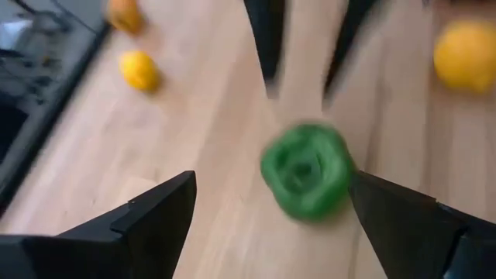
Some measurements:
Operator: Left or right: which lateral move takes the gripper away from the green pepper at [307, 166]? Format: JSON
Robot: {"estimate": "left"}
Operator: Is the yellow lemon at [466, 46] to be moved right or left in the image to line up with the gripper, which stays still? Format: JSON
Robot: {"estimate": "left"}
Operator: In the image, going from the yellow lemon at [466, 46] to the green pepper at [307, 166], is the direction up or down? Format: JSON
Robot: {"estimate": "down"}
